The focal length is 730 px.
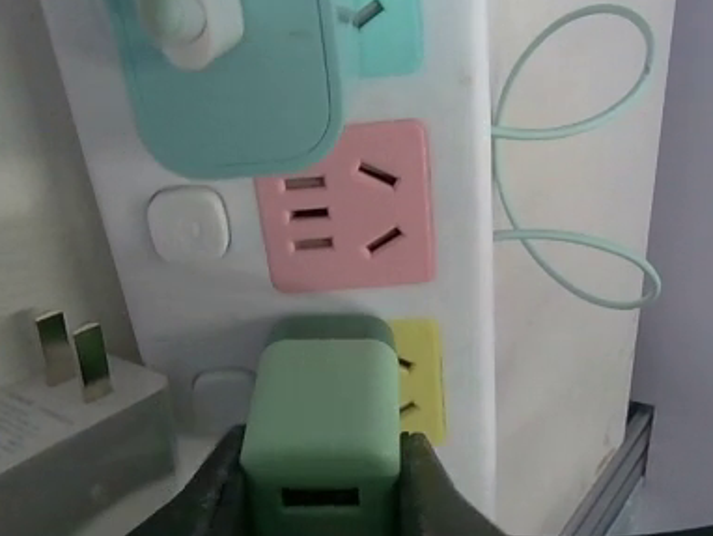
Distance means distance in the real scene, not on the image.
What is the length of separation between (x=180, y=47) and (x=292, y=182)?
0.118 feet

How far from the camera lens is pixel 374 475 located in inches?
4.39

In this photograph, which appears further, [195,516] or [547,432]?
[547,432]

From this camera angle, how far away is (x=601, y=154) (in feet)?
1.41

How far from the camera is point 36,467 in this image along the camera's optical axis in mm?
126

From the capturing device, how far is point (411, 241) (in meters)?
0.14

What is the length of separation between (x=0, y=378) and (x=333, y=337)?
69 millimetres

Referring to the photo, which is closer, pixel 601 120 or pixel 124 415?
pixel 124 415

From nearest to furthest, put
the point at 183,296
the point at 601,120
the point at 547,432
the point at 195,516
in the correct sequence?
1. the point at 195,516
2. the point at 183,296
3. the point at 601,120
4. the point at 547,432

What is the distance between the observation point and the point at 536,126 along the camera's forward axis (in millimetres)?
347

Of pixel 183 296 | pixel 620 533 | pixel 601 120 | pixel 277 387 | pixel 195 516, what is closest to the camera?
pixel 195 516

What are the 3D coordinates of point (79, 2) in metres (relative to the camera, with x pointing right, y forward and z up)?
(-0.046, 0.125, 0.044)

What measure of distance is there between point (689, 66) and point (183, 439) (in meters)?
0.54

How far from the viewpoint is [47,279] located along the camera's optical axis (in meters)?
0.15

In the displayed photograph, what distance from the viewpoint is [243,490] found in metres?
0.11

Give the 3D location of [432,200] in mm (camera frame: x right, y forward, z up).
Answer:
(14, 137, 12)

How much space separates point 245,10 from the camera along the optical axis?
108 mm

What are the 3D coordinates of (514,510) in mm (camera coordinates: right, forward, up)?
(92, 414, -142)

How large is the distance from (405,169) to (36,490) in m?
0.09

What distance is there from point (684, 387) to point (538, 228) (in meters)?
0.36

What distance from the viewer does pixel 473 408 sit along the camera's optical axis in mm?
159

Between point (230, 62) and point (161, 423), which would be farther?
point (161, 423)

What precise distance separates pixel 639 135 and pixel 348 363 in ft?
1.39
